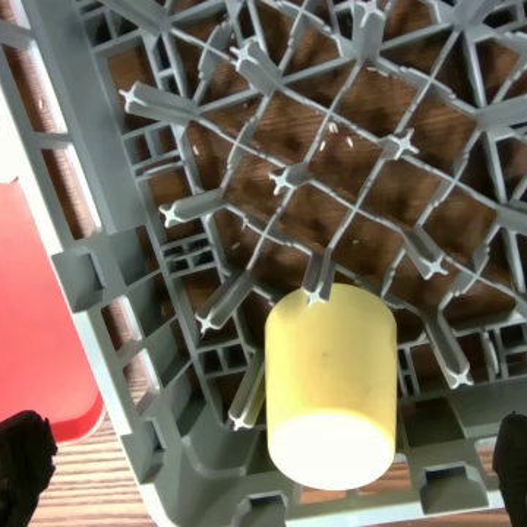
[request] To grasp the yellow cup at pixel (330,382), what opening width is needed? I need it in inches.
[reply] around 2.4in
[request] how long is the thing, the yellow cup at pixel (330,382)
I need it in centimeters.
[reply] around 9.1cm
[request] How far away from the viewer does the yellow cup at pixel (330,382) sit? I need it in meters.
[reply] around 0.208m
